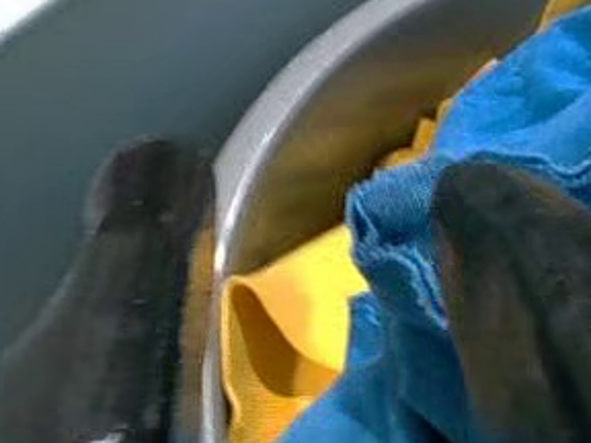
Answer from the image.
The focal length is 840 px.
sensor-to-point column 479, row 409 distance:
9 centimetres.
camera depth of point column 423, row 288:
12 centimetres.
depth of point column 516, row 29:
33 centimetres.
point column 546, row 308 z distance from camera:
7 centimetres.
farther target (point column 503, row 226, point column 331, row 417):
Point column 331, row 417.
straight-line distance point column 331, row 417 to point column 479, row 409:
5 centimetres.
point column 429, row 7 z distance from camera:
31 centimetres.
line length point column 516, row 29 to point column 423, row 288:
23 centimetres.
